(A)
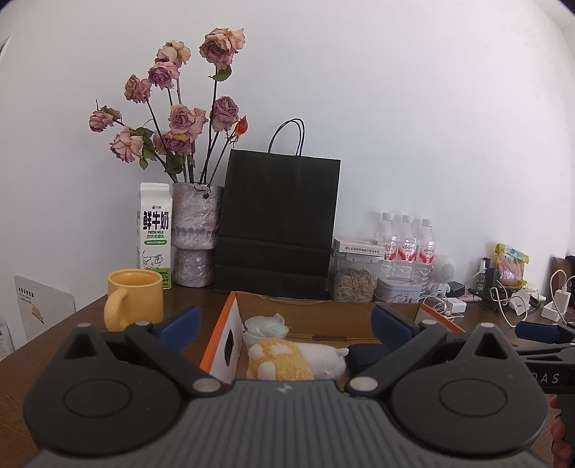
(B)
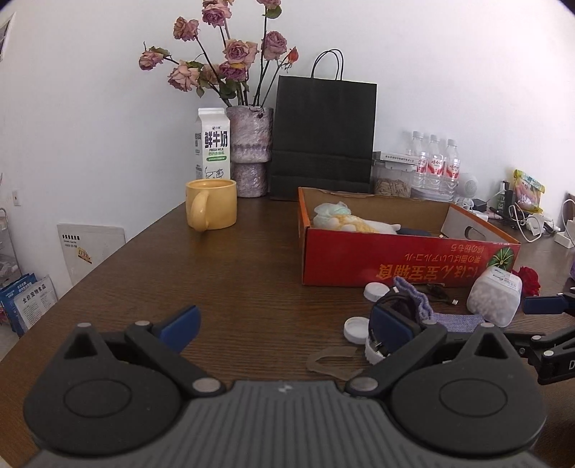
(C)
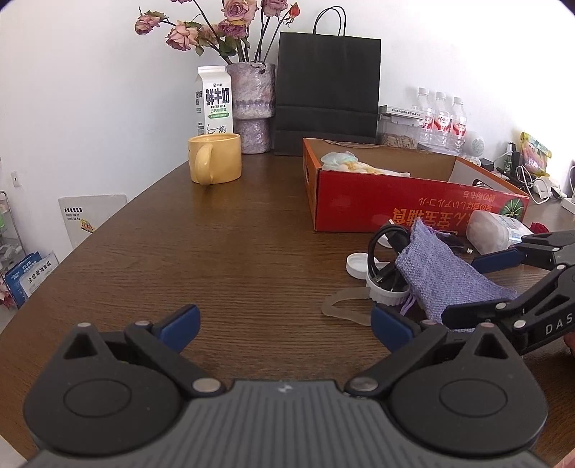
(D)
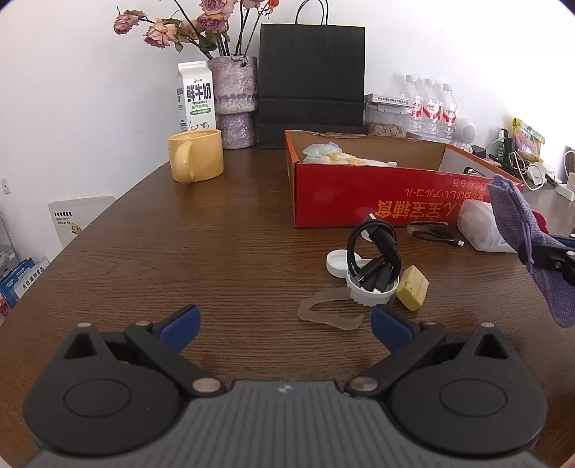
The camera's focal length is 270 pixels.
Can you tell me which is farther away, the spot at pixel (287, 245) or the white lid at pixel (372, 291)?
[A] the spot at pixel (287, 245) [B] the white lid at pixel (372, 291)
A
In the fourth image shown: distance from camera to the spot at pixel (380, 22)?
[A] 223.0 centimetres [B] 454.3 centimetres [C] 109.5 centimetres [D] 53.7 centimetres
D
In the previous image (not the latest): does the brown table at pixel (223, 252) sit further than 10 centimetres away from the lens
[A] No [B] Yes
B
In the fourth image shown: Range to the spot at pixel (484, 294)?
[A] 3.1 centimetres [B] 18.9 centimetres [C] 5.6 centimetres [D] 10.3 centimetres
B
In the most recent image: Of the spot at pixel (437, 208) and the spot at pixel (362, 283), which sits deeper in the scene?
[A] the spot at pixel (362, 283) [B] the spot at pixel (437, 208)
B
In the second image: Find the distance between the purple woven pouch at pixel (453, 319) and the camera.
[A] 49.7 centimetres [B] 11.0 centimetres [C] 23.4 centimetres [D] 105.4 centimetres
C
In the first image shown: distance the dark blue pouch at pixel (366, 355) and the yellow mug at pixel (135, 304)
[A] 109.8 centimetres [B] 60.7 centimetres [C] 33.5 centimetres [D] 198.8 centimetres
C
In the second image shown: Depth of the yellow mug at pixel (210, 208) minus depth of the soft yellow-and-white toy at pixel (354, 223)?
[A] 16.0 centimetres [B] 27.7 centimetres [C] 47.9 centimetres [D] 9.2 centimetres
D
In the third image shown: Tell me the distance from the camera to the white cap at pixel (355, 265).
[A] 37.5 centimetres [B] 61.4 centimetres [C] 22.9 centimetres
C
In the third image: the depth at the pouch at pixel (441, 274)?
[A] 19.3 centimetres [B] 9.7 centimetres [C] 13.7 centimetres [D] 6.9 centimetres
A
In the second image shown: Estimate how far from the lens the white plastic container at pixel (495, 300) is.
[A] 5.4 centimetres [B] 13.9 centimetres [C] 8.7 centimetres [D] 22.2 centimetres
D
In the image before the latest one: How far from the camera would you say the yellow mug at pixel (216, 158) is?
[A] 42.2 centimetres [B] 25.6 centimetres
A
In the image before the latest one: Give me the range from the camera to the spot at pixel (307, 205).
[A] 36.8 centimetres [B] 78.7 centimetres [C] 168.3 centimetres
A
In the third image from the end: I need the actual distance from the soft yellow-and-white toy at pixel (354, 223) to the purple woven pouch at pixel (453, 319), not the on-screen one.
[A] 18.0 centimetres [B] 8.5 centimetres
A
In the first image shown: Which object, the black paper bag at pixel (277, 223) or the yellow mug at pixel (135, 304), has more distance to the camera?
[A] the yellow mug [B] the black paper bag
B
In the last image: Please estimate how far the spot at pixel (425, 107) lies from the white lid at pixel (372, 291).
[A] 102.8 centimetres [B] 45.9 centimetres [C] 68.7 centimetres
C
